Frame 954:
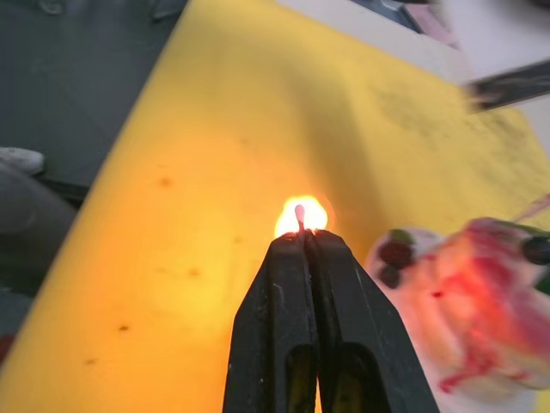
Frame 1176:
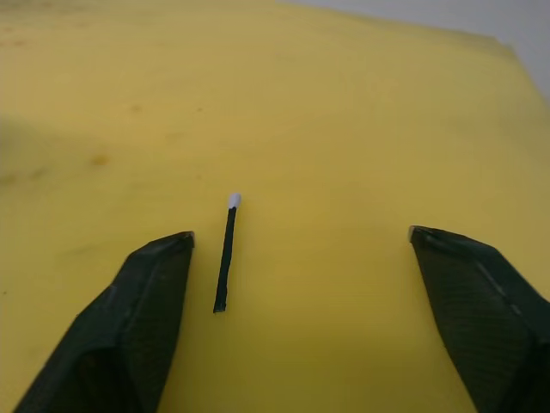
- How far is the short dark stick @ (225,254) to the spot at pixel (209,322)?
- about 2.1 cm
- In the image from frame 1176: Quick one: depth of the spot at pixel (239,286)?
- about 10.1 cm
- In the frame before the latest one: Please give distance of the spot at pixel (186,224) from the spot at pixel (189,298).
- about 4.2 cm
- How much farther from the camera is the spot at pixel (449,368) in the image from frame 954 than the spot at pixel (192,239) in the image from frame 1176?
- 5.6 cm
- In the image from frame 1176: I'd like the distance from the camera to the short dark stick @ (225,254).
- about 10.4 cm
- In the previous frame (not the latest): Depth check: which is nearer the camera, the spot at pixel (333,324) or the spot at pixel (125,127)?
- the spot at pixel (333,324)
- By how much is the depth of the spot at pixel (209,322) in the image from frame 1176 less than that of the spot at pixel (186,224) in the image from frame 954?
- 9.4 cm
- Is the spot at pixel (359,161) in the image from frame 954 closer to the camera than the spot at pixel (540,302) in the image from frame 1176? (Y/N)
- N
